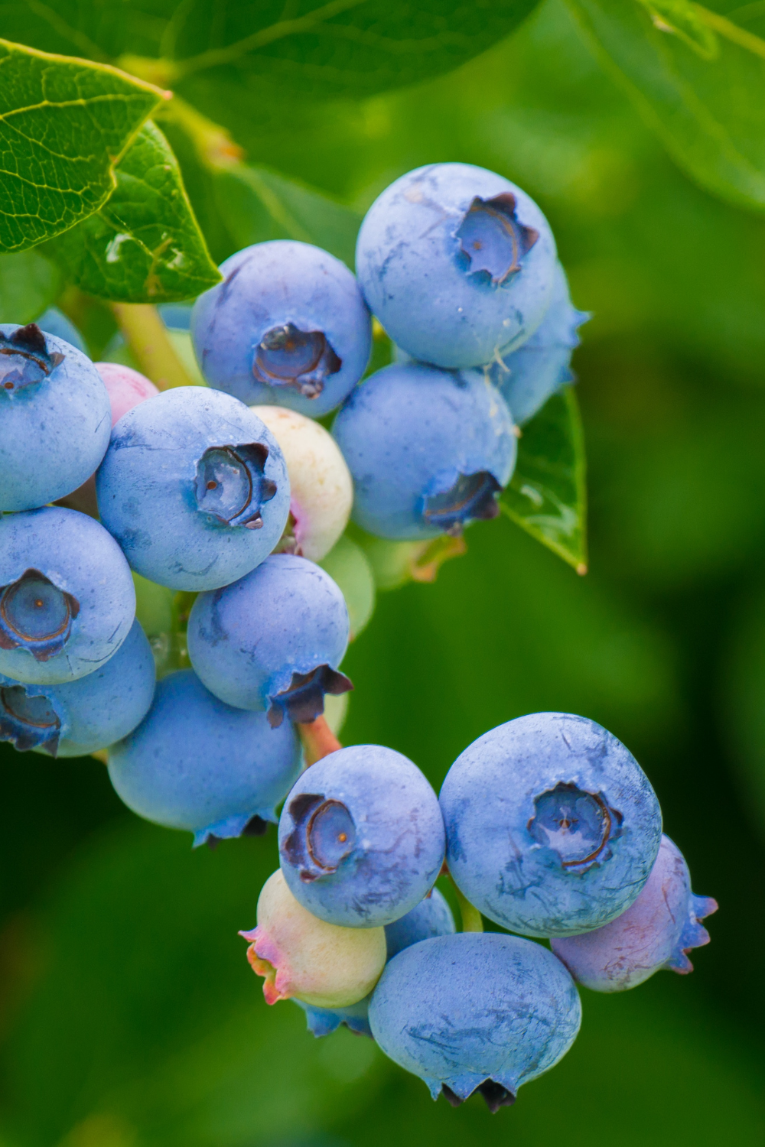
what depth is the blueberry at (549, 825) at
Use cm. ~11.2 cm
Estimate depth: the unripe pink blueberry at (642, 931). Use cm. ~11.8 cm
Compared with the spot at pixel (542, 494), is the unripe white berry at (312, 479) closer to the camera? Yes
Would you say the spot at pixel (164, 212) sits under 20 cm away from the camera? Yes
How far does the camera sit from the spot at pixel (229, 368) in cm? ~13.0 cm
